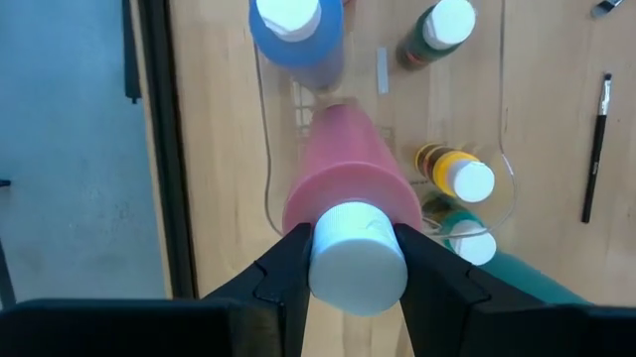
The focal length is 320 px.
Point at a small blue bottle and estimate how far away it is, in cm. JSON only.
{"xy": [296, 26], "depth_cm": 13.9}
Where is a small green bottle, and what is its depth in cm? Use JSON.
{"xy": [444, 25], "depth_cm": 19.3}
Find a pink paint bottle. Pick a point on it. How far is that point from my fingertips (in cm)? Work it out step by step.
Where the fingertips would meet: at (350, 237), depth ≈ 11.0 cm
Pink paint bottle: at (352, 194), depth ≈ 10.6 cm
Forward = object depth - fingertip depth = 10.6 - 11.0 = -0.4 cm
Right of the fingertips ≈ 0.0 cm
Down from the fingertips ≈ -1.5 cm
Total distance = sqrt(forward^2 + right^2 + down^2) = sqrt((-0.4)^2 + 0.0^2 + (-1.5)^2) = 1.6 cm
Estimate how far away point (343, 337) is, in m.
0.357
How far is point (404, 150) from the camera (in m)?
0.311
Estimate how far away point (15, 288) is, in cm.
130.6
